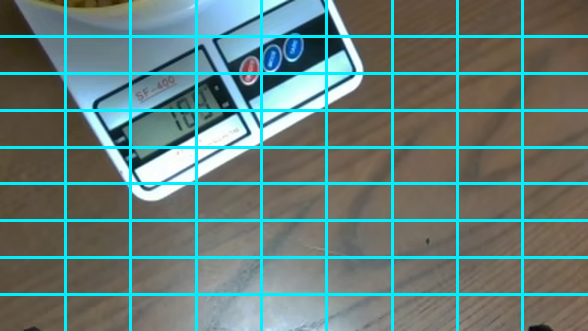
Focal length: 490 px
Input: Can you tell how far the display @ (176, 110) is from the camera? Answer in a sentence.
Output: It's roughly 27.1 cm from the lens.
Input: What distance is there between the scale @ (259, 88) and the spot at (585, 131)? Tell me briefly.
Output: About 23.4 cm apart.
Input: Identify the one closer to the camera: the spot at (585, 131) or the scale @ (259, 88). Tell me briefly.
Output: Going with the scale @ (259, 88).
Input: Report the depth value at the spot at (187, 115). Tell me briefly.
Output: Around 27.3 cm.
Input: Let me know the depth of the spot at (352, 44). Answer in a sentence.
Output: Its depth is about 31.1 cm.
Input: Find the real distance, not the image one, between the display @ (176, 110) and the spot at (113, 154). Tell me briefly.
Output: Roughly 4.1 cm.
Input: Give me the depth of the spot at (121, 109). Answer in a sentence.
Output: I'd estimate 26.1 cm.
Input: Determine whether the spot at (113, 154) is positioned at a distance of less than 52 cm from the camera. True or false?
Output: True.
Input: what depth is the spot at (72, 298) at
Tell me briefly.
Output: About 27.3 cm.
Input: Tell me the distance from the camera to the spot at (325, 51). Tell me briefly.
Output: Roughly 28.8 cm.
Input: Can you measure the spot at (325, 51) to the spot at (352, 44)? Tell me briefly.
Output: Estimated: 3.1 cm.
